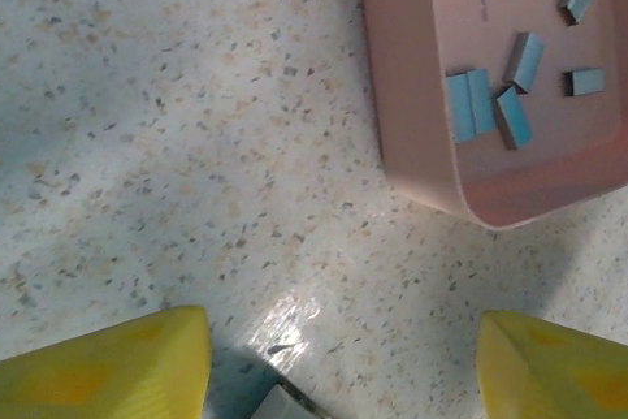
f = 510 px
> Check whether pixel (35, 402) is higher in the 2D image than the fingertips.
no
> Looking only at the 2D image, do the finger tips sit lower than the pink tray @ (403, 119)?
yes
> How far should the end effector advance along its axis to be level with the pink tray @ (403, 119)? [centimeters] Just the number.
9.0
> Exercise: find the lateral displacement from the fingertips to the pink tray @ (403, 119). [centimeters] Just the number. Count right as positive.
+2.0
